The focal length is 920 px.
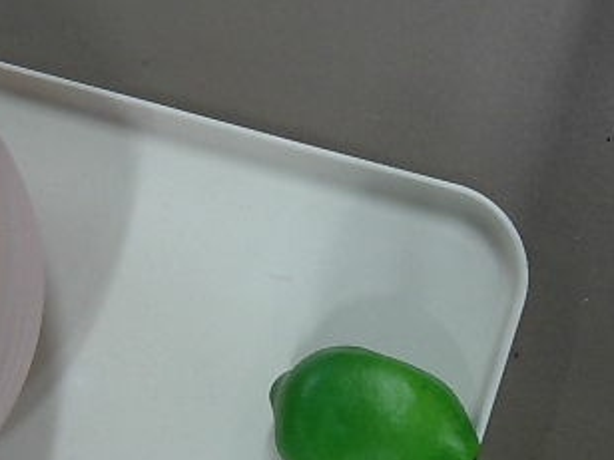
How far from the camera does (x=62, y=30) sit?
0.396m

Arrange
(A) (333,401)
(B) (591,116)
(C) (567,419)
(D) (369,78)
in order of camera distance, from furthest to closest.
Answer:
(D) (369,78) → (B) (591,116) → (C) (567,419) → (A) (333,401)

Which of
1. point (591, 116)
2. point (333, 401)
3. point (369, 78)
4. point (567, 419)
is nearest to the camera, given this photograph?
point (333, 401)

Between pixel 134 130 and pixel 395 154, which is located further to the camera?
pixel 134 130

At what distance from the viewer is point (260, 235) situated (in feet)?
1.165

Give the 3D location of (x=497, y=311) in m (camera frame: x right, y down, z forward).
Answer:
(0.068, 0.029, 0.326)

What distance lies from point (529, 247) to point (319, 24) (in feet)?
0.397

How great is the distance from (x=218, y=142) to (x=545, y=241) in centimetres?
13.1

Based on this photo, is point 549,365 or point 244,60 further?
point 244,60

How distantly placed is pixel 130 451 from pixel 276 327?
0.073 m

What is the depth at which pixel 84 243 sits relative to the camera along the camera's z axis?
1.221ft

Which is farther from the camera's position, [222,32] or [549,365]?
[222,32]

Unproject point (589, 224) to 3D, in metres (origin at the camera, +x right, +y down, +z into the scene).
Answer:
(0.102, -0.002, 0.328)

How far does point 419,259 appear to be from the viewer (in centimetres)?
33.8

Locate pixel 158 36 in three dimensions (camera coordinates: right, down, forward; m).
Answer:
(-0.060, -0.078, 0.385)

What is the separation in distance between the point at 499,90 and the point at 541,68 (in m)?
0.017

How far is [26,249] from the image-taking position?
30.0 centimetres

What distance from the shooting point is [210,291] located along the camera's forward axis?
1.165 feet

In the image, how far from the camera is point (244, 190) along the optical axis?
36.1 cm

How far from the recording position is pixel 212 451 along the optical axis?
13.45 inches

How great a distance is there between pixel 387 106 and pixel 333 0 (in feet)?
0.162

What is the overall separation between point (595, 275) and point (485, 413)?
6.3cm

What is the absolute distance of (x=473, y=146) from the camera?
0.344 m
